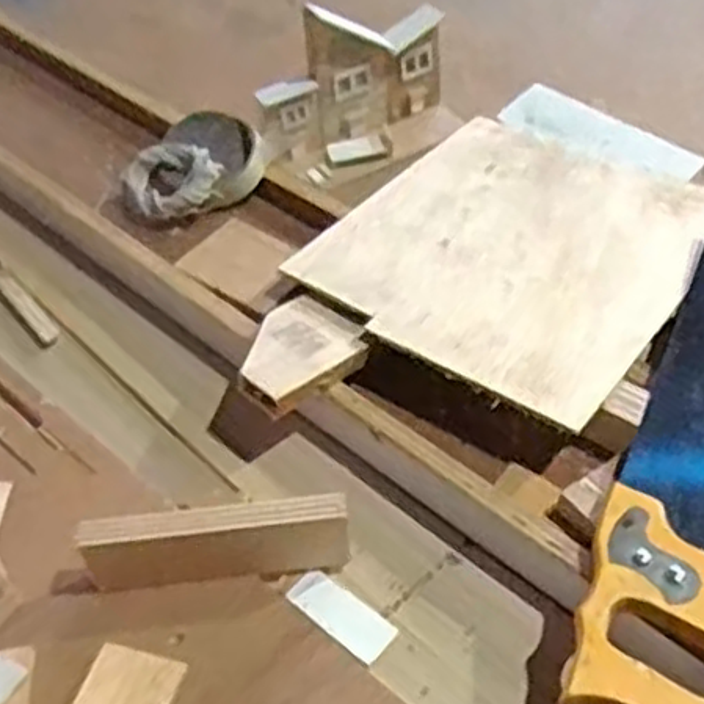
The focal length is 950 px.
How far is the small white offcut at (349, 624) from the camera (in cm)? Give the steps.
Edges: (298, 579), (385, 650)
True size ≈ 6.6 cm
Apparent size = sqrt((385 - 298)^2 + (650 - 579)^2) = 112 px
Distance = focal length * true size / apparent size = 950 * 6.6 / 112 = 56.0 cm
